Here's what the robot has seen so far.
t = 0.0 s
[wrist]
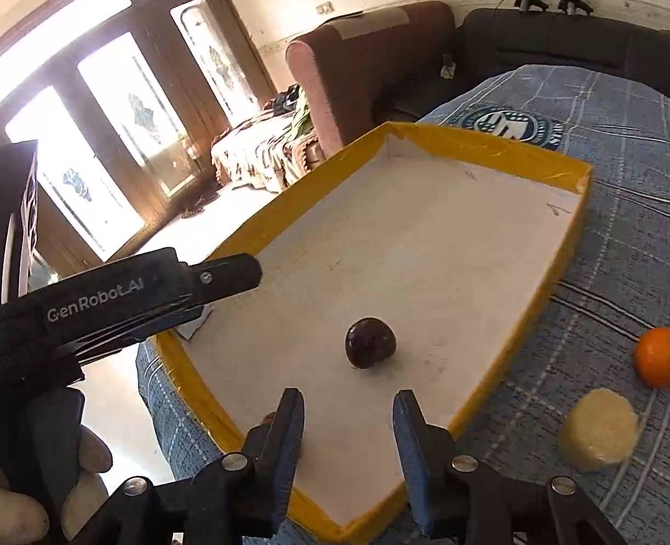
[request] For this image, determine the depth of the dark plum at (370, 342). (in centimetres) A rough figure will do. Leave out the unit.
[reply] 18
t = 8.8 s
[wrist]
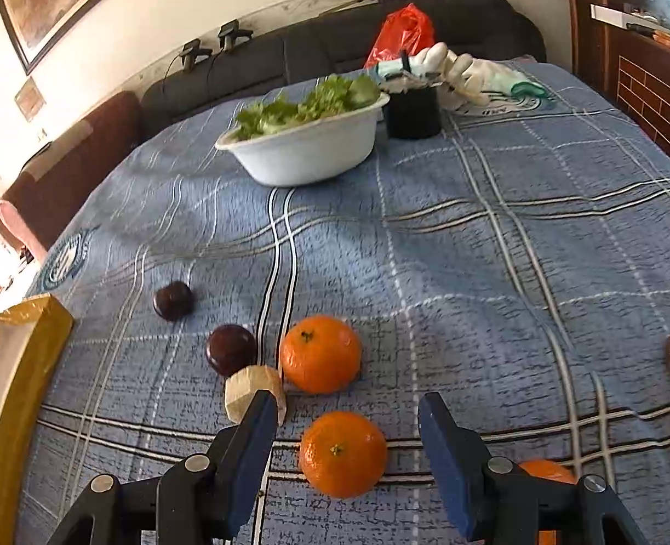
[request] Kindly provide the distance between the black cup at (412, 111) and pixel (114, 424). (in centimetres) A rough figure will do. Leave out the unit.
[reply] 35
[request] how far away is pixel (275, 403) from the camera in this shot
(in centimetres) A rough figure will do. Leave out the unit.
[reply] 11
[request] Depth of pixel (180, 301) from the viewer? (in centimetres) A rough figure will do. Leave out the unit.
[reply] 22
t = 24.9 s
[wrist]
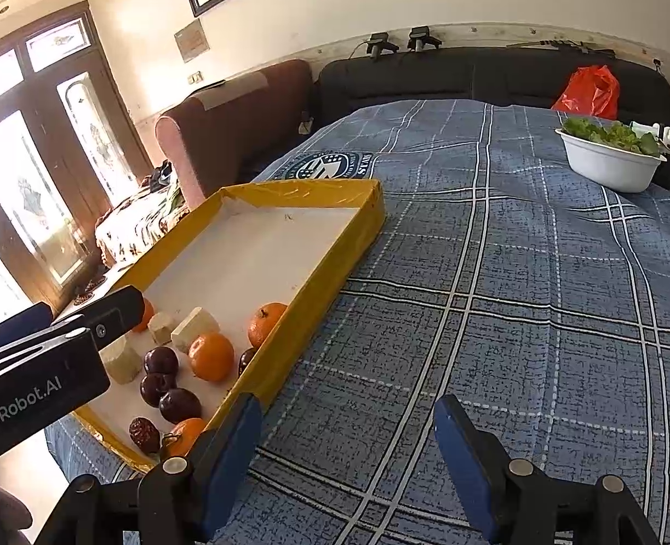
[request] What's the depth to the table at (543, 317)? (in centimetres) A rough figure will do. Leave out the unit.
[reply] 20
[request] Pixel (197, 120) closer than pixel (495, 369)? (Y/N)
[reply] N.
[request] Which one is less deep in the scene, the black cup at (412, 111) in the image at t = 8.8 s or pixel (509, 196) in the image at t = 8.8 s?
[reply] pixel (509, 196) in the image at t = 8.8 s
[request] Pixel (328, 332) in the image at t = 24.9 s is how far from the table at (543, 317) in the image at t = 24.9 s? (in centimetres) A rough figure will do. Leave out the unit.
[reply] 16
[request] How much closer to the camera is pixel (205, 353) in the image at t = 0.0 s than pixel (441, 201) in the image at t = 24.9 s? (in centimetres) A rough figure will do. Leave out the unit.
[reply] 10
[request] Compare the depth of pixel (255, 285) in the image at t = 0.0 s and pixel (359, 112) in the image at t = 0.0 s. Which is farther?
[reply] pixel (359, 112) in the image at t = 0.0 s
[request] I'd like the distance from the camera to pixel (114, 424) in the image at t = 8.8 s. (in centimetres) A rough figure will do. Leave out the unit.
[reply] 18
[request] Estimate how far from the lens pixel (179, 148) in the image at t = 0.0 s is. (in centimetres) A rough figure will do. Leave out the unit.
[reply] 274
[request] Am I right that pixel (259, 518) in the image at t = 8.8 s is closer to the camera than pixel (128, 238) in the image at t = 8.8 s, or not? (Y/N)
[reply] Y.
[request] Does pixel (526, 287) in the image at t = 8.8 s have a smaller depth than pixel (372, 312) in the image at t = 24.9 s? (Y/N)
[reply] Y.
